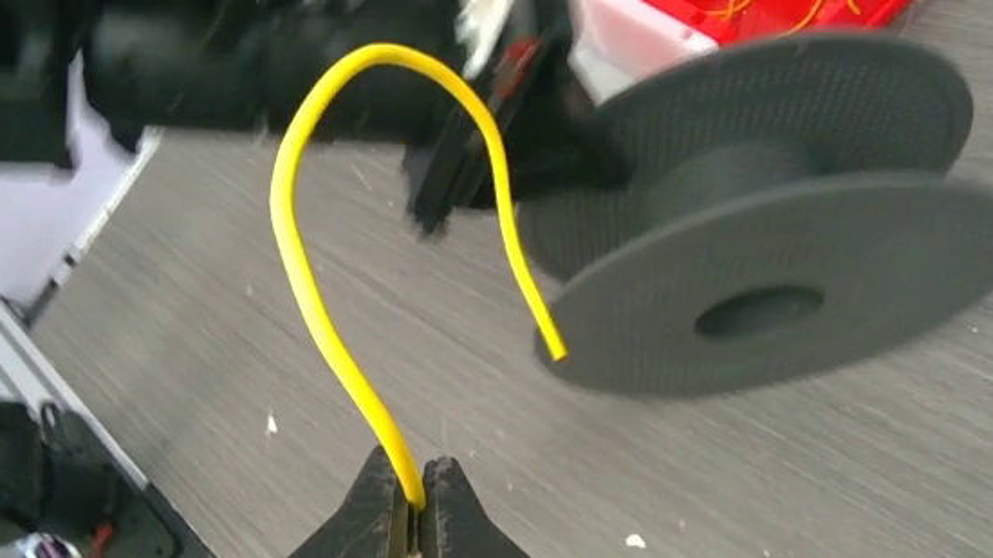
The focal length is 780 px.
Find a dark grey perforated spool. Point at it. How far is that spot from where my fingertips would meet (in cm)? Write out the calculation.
Where the fingertips would meet: pixel (418, 465), depth ≈ 14.9 cm
Dark grey perforated spool: pixel (791, 248), depth ≈ 27.4 cm
Ahead = object depth − fingertip depth = 27.4 − 14.9 = 12.5 cm
Right of the fingertips ≈ 12.9 cm
Down from the fingertips ≈ -6.1 cm
Distance = √(ahead² + right² + down²) = √(12.5² + 12.9² + (-6.1)²) = 19.0 cm
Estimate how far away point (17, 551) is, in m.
0.675
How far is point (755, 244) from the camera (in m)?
0.270
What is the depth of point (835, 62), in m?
0.284
